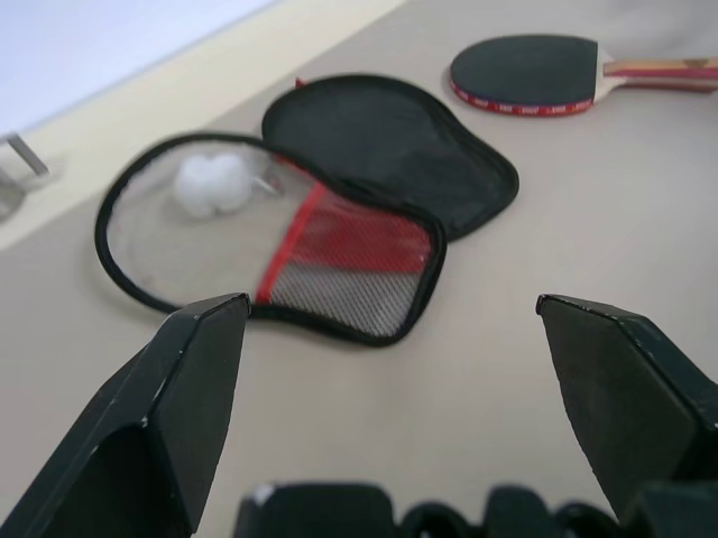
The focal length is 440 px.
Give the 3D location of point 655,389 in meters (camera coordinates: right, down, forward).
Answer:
(0.044, 0.018, 0.065)

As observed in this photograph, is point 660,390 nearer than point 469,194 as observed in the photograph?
Yes

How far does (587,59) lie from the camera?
1.405 ft

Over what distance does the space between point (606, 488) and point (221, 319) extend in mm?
75

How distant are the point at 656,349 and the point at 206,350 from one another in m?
0.07

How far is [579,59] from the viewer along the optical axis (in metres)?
0.43

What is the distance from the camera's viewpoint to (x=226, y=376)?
85 mm

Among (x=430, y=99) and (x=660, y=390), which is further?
(x=430, y=99)

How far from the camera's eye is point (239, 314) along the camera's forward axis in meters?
0.10

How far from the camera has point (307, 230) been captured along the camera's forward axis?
0.32m

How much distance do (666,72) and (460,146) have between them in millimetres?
210

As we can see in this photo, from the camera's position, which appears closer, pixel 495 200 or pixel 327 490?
pixel 327 490

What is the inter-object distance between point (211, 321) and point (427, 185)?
28.9cm

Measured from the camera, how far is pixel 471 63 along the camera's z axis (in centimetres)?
45.1

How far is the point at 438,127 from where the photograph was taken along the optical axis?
39.4 centimetres

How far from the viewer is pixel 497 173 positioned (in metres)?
0.35

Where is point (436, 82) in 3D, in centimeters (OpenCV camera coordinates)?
(7.9, -19.1, 44.5)
